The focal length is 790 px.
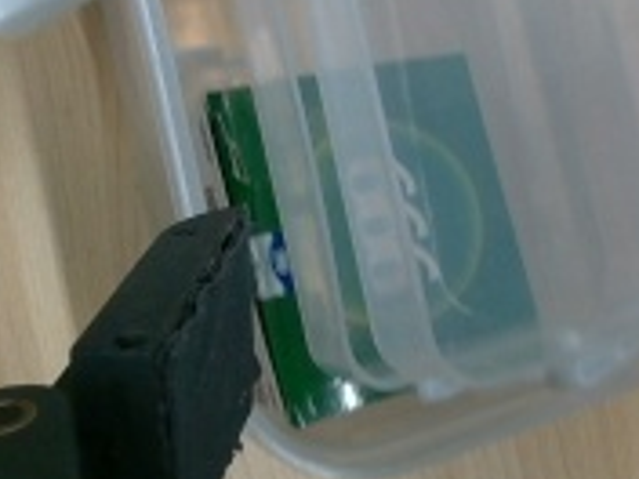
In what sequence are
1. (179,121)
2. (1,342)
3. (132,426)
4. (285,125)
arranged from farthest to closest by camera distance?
(1,342) > (285,125) > (179,121) > (132,426)

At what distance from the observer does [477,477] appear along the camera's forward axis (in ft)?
0.957

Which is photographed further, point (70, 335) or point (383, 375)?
point (70, 335)

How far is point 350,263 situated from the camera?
19.9 centimetres

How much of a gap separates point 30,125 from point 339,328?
0.425 feet

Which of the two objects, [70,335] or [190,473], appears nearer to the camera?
[190,473]

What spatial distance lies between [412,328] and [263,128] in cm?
6.3

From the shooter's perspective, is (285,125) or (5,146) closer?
(285,125)

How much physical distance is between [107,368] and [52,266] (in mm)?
194

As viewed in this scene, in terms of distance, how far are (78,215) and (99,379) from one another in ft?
0.647

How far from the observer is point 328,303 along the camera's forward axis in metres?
0.197

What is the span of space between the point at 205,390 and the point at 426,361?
125 mm

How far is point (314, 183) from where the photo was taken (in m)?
0.198

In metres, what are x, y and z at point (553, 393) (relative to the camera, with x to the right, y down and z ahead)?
(0.091, 0.059, 0.299)

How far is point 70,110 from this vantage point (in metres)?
0.264

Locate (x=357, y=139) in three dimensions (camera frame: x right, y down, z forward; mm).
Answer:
(10, -26, 203)

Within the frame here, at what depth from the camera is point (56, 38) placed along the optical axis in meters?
0.266

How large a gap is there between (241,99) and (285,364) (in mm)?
66

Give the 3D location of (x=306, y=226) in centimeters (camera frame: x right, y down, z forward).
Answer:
(-0.3, -0.3, 19.7)

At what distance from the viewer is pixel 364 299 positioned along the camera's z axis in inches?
7.83

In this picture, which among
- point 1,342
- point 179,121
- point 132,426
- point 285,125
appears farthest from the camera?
point 1,342

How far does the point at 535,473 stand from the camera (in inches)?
11.77

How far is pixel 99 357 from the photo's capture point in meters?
0.072
